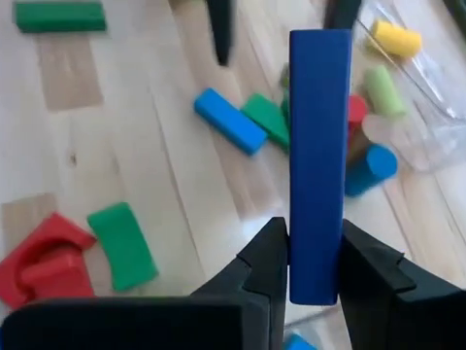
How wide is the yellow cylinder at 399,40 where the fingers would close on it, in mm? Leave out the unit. 31
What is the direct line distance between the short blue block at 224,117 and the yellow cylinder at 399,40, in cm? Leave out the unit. 24.4
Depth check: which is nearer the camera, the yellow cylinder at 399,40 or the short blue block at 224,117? short blue block
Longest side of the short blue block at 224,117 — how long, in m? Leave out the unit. 0.078
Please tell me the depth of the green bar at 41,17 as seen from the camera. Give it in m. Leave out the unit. 0.290
